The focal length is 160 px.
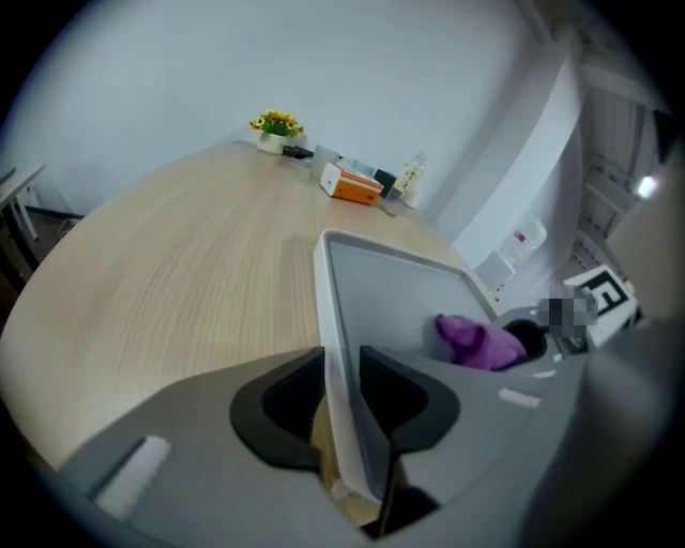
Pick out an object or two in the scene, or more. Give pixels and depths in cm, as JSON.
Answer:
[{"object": "tray", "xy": [396, 290], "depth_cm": 20.9}, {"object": "cloth", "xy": [478, 344], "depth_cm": 11.9}]

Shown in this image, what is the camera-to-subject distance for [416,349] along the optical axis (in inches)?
6.07

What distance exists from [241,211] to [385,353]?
0.258 meters

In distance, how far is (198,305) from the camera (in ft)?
0.348

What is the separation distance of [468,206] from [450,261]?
2.485ft

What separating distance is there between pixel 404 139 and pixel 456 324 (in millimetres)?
948

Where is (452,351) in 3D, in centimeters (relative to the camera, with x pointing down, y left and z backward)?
(10.2, -14.1, -17.2)

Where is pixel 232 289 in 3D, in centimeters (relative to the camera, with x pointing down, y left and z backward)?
(1.6, 10.0, -13.0)

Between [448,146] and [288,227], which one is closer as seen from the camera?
[288,227]

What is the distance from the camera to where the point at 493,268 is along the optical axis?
124.1cm

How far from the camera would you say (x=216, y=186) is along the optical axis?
9.05 inches

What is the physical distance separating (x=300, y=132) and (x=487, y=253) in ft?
5.230

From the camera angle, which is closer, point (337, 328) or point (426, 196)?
point (337, 328)

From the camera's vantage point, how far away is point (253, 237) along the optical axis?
0.186m

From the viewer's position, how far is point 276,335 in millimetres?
122

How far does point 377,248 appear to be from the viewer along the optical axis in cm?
24.8

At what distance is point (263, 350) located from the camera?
0.109m

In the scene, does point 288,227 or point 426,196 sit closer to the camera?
point 288,227
